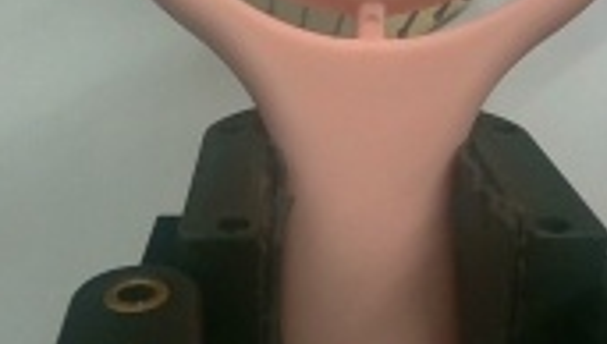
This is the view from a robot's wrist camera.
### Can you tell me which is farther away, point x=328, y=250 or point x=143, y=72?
point x=143, y=72

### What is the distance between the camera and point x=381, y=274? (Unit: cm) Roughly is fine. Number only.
8

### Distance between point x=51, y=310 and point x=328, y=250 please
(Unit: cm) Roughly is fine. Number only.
18

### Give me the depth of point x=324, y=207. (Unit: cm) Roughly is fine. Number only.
8

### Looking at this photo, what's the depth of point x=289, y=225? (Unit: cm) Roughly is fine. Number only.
8

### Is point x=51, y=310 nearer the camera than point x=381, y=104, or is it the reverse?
point x=381, y=104

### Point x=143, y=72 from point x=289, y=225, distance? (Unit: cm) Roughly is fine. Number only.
23

